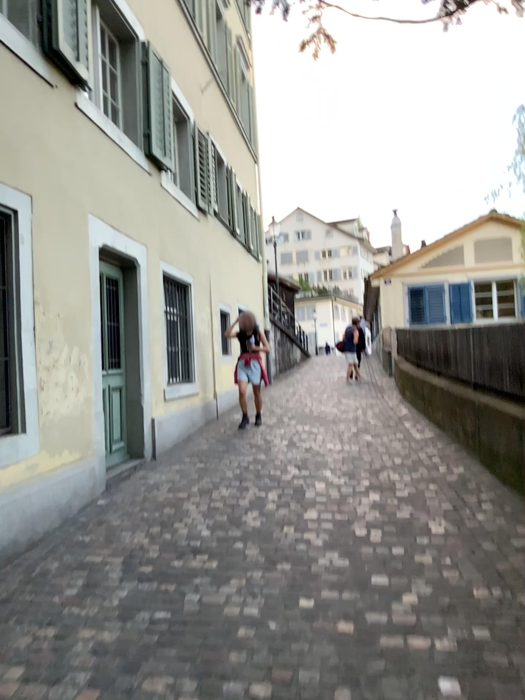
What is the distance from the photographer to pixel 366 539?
3846mm

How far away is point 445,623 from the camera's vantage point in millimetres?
2582

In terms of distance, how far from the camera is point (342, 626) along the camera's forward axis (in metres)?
2.66

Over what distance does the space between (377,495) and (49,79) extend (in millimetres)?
4054

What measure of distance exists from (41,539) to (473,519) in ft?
9.54

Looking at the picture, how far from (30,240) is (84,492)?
1.97 m

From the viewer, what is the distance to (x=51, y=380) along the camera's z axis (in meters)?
4.11

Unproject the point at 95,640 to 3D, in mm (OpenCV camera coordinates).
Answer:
(-731, 1313, 2566)

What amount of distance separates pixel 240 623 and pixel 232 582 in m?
0.41

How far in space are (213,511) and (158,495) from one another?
0.69m

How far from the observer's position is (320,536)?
3836 mm

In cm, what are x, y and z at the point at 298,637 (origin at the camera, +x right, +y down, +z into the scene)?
(16, 131, 258)

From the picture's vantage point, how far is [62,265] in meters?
4.31

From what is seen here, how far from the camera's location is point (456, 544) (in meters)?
3.56

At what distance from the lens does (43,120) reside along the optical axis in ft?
13.3

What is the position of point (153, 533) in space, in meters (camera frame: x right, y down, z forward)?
(-0.73, 1.28, 3.90)

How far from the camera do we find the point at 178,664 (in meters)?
2.42
